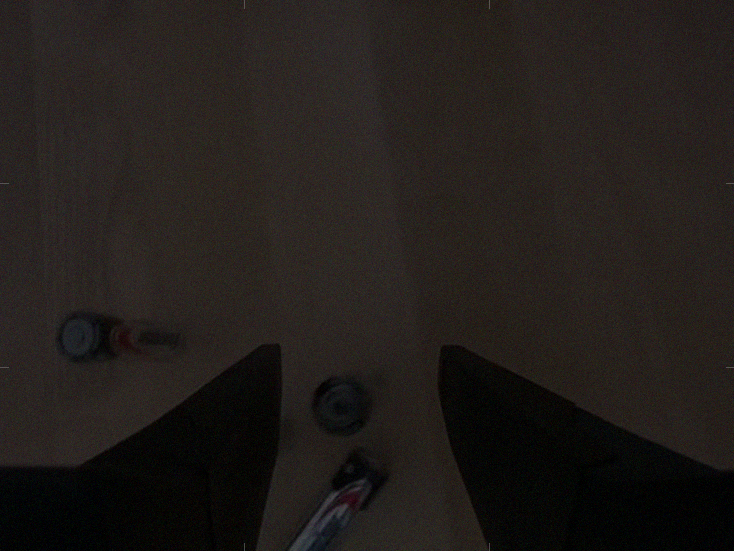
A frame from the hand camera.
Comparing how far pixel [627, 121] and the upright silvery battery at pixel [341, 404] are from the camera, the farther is pixel [627, 121].
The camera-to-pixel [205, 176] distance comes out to 18.5 cm.
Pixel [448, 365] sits 10.3 cm from the camera.
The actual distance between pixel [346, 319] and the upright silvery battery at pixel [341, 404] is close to 5.6 cm.
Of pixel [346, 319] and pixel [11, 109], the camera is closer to pixel [346, 319].
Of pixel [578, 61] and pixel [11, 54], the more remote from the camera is pixel [11, 54].
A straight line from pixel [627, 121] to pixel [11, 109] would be 24.3 cm long.
